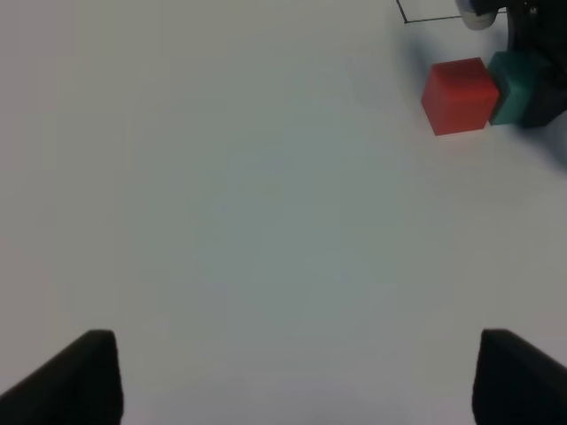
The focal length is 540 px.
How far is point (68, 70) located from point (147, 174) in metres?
0.137

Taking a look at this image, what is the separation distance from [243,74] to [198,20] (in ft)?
0.269

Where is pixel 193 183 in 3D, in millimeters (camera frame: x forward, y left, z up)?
(394, 65, 20)

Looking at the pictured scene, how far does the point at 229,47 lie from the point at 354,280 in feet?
0.797

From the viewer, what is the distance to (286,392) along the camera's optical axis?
31.1 centimetres

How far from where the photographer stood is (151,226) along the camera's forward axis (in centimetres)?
37.4

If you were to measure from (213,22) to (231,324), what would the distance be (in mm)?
289

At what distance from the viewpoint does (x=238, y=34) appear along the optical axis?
1.578ft

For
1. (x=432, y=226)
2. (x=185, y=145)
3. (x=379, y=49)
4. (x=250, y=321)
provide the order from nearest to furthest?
(x=250, y=321)
(x=432, y=226)
(x=185, y=145)
(x=379, y=49)

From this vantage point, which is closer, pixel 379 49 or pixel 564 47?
pixel 564 47

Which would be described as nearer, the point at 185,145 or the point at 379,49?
the point at 185,145

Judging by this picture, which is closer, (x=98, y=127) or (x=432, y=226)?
(x=432, y=226)

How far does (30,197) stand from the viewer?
39.0cm

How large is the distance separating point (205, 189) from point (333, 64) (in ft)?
0.534

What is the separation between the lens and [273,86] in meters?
0.446

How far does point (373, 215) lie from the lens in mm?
376

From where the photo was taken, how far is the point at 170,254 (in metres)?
0.362

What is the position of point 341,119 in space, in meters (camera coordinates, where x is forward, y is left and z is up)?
(0.426, -0.046, 0.072)

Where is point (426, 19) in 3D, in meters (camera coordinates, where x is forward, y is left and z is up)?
(0.490, -0.130, 0.173)

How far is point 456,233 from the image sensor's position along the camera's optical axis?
367 mm

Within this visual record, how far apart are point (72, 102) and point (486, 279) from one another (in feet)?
1.120

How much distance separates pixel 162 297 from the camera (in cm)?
34.5

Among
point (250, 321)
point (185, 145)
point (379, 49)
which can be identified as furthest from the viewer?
point (379, 49)
